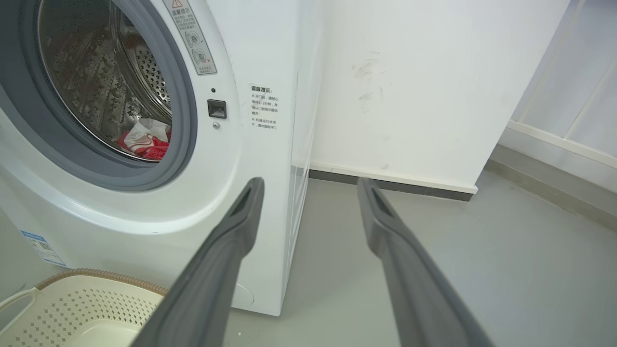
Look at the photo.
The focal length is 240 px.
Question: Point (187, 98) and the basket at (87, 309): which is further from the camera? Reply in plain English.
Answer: My answer is the basket at (87, 309).

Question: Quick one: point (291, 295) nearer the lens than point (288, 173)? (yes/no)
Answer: no

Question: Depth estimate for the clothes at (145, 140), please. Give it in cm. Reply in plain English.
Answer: It's 49.9 centimetres away.

